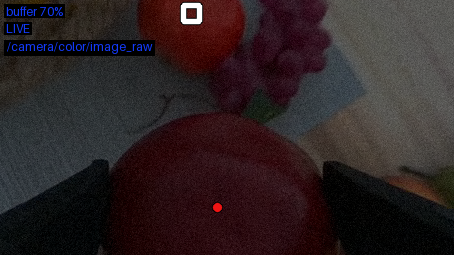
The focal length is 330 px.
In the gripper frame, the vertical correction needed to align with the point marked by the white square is 43 mm up.
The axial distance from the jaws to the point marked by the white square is 118 mm.
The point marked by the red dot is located 23 mm from the end effector's fingertips.
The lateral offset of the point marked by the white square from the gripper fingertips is 9 mm left.
